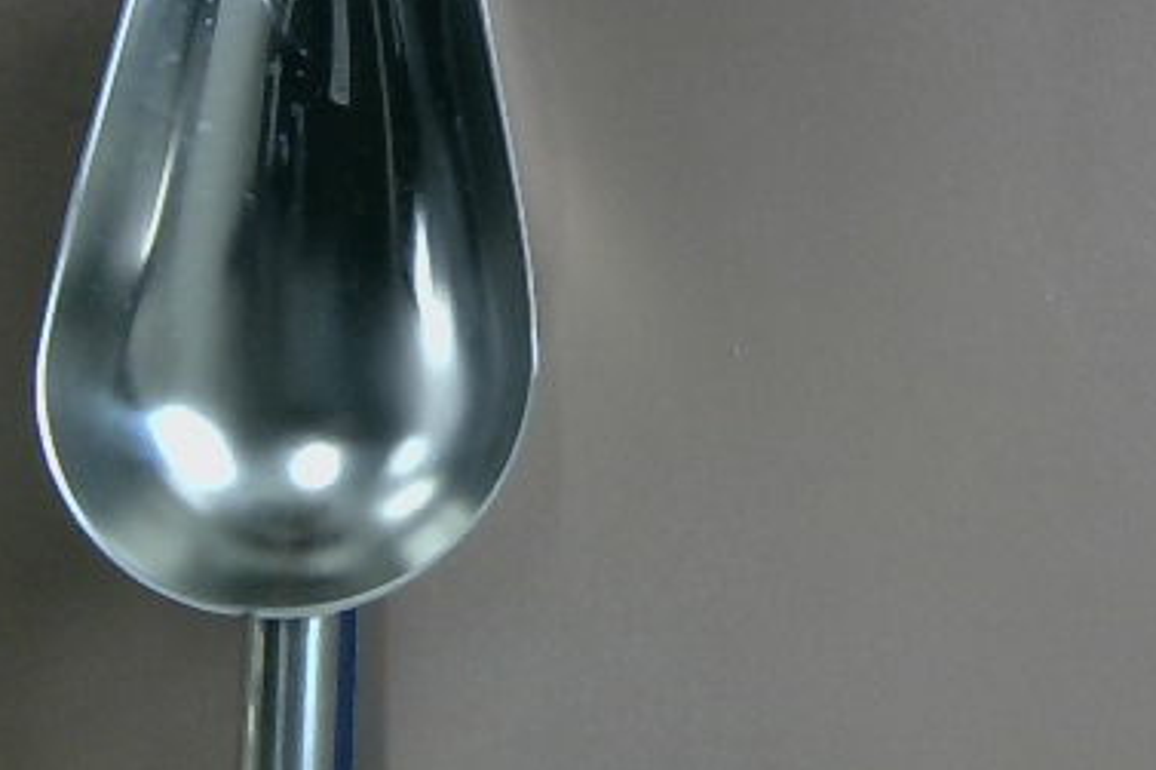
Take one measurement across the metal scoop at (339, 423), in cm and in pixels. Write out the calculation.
Actual span ≈ 9.7 cm
Edge pixels: (34, 357), (507, 460)
Span in pixels = sqrt((507 - 34)^2 + (460 - 357)^2) = 484 px
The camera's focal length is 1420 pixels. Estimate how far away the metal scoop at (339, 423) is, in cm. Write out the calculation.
Distance from the camera = focal length * actual span / span in pixels = 1420 * 9.7 / 484 = 28.5 cm
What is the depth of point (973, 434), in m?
0.334
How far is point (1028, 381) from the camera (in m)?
0.334
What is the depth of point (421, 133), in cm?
30.4
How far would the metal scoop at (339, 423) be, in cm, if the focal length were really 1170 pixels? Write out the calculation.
Distance from the camera = focal length * actual span / span in pixels = 1170 * 9.7 / 484 = 23.4 cm
